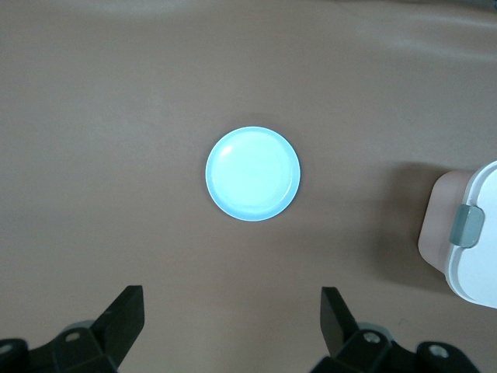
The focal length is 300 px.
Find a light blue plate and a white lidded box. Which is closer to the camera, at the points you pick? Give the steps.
Light blue plate: at (252, 173), depth ~ 60.5 cm
White lidded box: at (474, 249), depth ~ 46.7 cm
Comparison: 46.7 < 60.5
Closer to the camera: white lidded box
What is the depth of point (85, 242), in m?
0.624
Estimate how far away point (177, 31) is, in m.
0.583
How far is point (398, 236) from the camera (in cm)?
62.3
